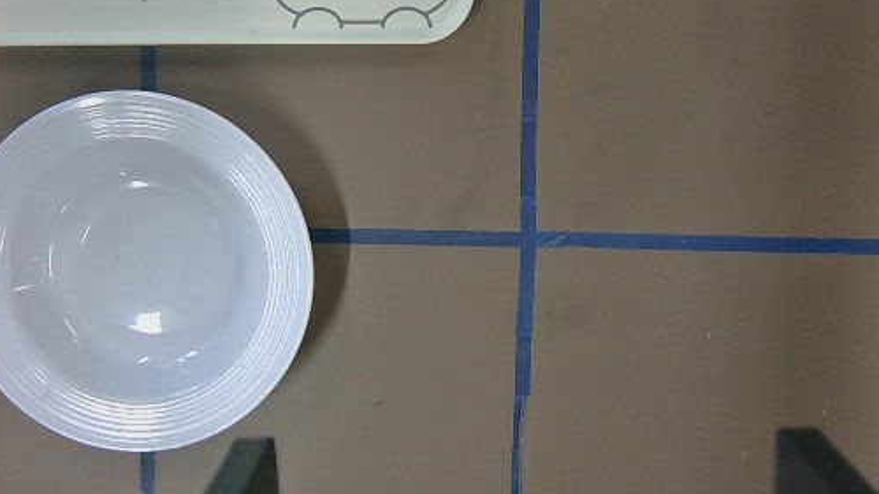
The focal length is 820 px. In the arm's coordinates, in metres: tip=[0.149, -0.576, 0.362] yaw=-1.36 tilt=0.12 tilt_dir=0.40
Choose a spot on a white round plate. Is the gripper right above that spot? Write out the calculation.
White round plate: at (134, 252)
Going straight down, the gripper lands at: (495, 247)
Offset right in the image ≈ -0.231 m
Offset up in the image ≈ 0.003 m
Image right, in the arm's axes = (cos(yaw), sin(yaw)) = (cos(-1.36), sin(-1.36)) = (0.209, -0.978)
Image up, in the arm's axes = (-sin(yaw), cos(yaw)) = (0.978, 0.209)
Move = offset right * image right + offset up * image up = -0.231 * (0.209, -0.978) + 0.003 * (0.978, 0.209) = (-0.045, 0.227) m
New position = tip + move = (0.149, -0.576) + (-0.045, 0.227) = (0.104, -0.349) m
Length of the move = sqrt((-0.045)^2 + 0.227^2) = 0.231 m
Lined up (within 0.02 m)? 0.231 >= 0.02, so no
